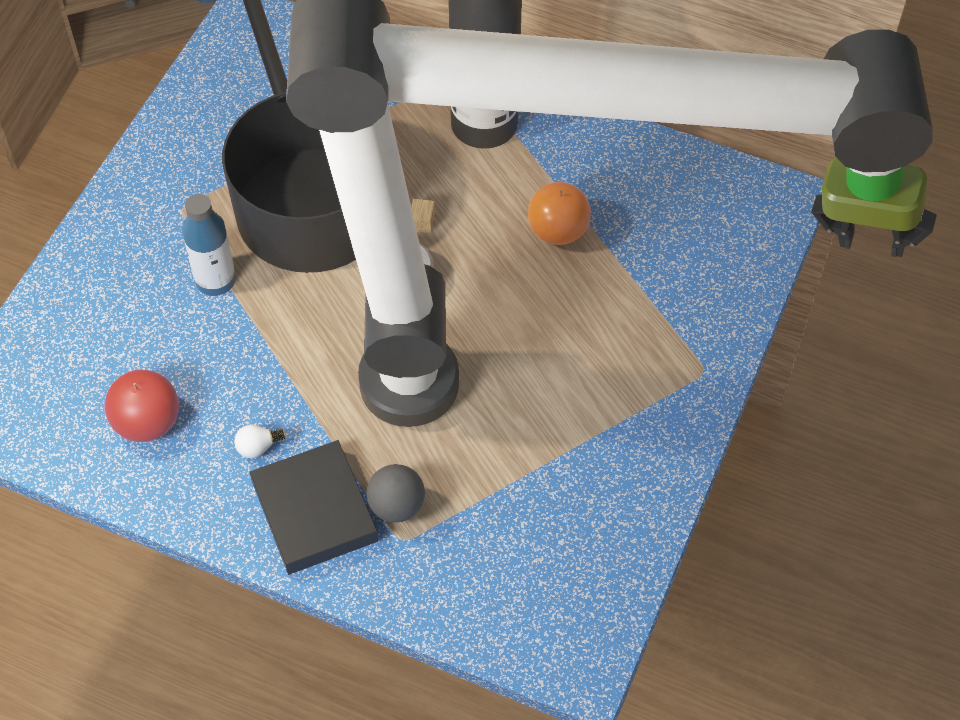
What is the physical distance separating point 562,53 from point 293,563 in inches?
26.27

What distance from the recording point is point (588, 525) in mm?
1900

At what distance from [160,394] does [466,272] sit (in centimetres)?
41.4

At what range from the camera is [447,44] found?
148.8 cm

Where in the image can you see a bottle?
[207,247]

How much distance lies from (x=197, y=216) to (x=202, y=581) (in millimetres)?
900

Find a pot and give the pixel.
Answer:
[283,177]

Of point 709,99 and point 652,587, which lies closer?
point 709,99

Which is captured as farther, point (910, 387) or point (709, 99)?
point (910, 387)

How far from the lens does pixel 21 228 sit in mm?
3029

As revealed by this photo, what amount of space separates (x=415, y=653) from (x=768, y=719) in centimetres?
91.0

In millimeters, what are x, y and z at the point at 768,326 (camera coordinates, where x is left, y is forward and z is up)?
(-350, 2041, 41)

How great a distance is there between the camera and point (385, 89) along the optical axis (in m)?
1.476

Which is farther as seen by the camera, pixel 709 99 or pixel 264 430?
pixel 264 430

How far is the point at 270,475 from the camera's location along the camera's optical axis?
190.1 centimetres

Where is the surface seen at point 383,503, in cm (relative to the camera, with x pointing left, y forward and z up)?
(10.6, 185.5, -15.8)

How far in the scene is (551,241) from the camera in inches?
81.61

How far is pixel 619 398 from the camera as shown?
6.519 ft

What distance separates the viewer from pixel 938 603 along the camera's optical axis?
2.652m
